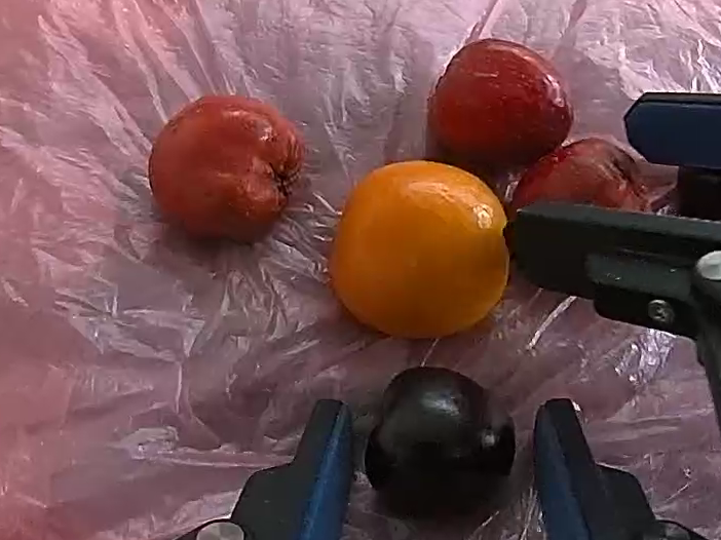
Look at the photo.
Can the hand, opened 3 inches, get around the orange? Yes.
